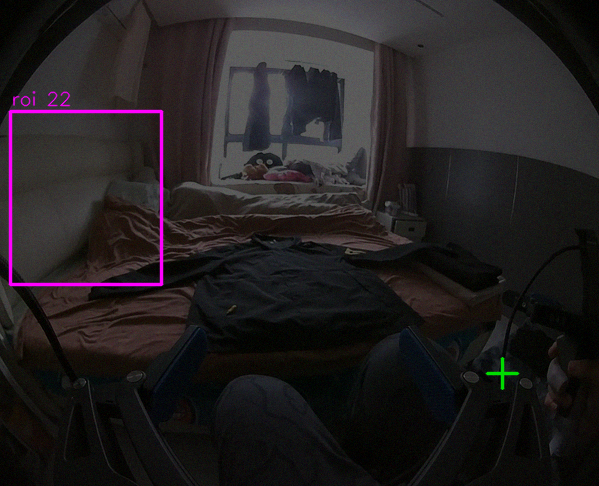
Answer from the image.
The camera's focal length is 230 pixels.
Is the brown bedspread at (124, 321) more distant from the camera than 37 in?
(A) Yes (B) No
B
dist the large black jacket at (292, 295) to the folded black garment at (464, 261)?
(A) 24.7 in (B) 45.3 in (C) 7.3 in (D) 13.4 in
A
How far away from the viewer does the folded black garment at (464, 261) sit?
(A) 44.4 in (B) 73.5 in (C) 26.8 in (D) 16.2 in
C
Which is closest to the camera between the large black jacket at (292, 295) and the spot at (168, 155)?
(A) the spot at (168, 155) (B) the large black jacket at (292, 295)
B
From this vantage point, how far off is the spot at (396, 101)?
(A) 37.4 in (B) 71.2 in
B
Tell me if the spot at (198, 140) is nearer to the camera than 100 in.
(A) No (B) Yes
B
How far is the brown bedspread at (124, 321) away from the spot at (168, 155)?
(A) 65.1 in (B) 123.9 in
A
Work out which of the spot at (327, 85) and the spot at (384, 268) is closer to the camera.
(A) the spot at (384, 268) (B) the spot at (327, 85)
A
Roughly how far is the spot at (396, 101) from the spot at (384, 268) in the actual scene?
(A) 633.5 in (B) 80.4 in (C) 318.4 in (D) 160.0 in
B
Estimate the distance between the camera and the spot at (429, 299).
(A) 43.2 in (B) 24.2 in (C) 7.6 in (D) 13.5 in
B
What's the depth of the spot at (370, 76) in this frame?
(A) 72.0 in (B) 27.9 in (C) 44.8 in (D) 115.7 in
A
